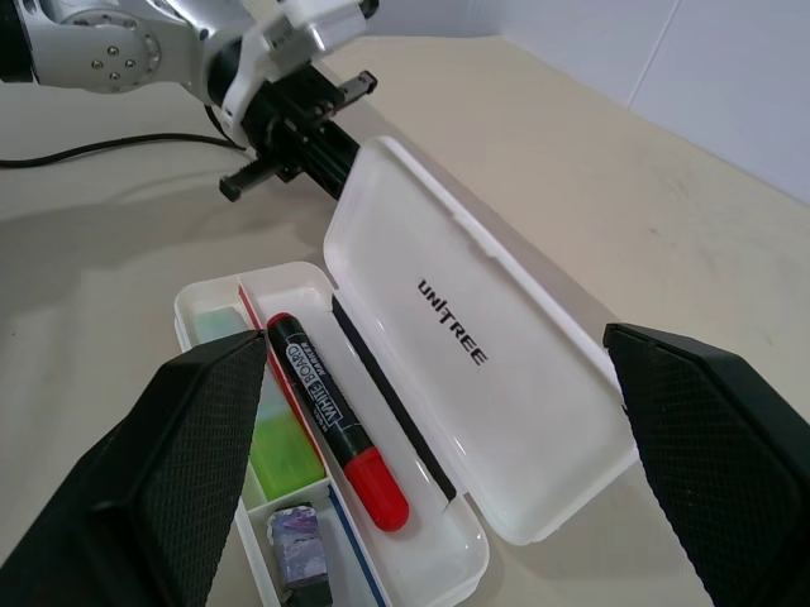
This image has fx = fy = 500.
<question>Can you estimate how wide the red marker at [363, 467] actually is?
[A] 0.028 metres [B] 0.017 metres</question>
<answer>[B]</answer>
